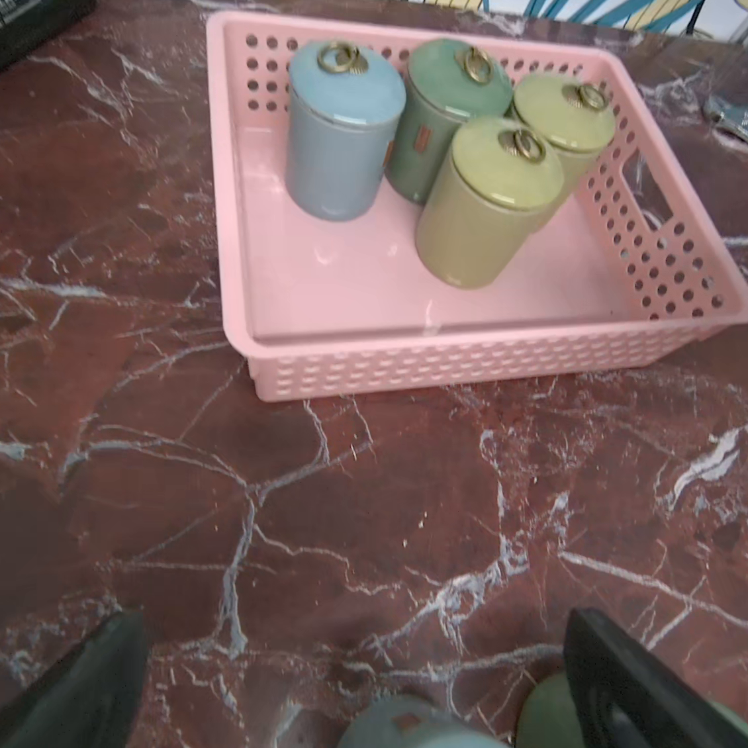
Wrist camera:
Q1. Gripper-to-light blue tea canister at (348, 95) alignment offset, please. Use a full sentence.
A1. Aligning the claw with the light blue tea canister at (348, 95) in the tool frame takes 0.3 centimeters left and 11.0 centimeters up.

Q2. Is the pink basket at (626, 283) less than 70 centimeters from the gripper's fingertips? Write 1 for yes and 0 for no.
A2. 1

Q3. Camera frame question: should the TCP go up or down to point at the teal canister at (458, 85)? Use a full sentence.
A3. From the wrist cam's viewpoint, getting the tool on the teal canister at (458, 85) means going up.

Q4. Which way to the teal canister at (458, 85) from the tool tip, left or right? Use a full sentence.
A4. Aligning the TCP with the teal canister at (458, 85) requires a shift to the right.

